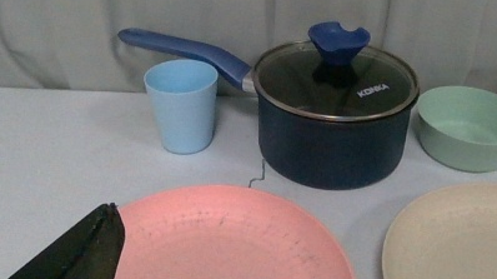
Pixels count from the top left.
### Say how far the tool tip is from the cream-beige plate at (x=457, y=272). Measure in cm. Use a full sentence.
The cream-beige plate at (x=457, y=272) sits 35.8 cm from the gripper's fingertips.

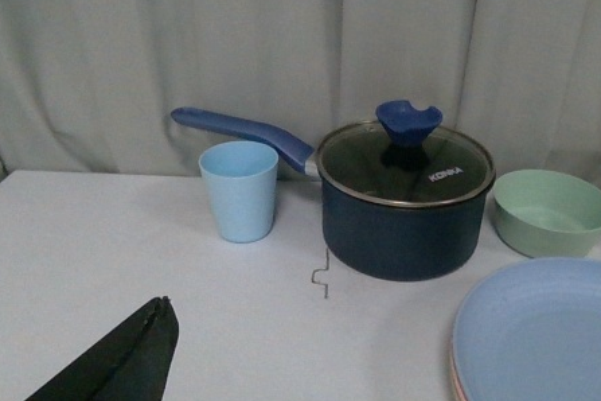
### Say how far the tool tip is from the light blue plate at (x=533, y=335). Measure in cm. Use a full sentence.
The light blue plate sits 37.5 cm from the gripper's fingertips.

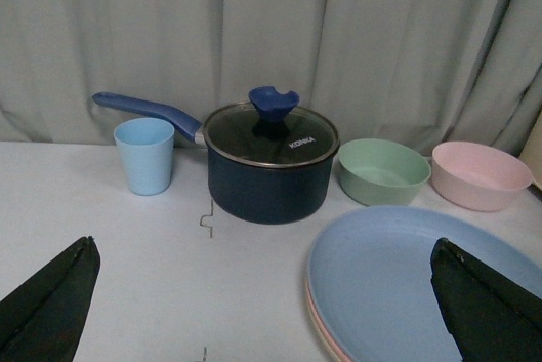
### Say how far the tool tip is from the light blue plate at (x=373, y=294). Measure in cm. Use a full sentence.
The light blue plate sits 35.0 cm from the gripper's fingertips.

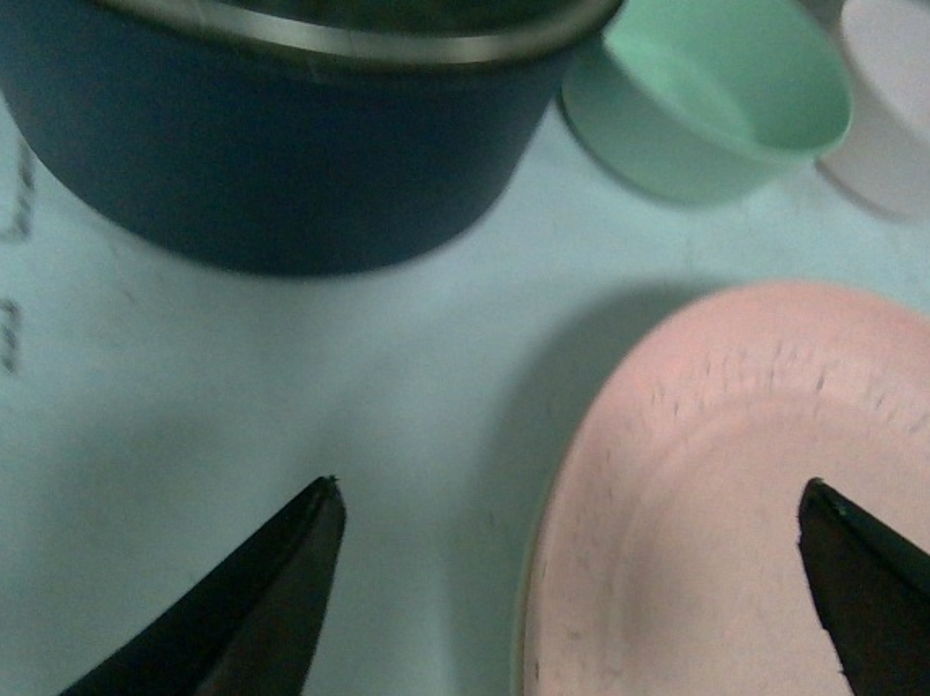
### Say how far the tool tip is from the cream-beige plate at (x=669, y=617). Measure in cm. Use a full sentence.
The cream-beige plate sits 8.9 cm from the gripper's fingertips.

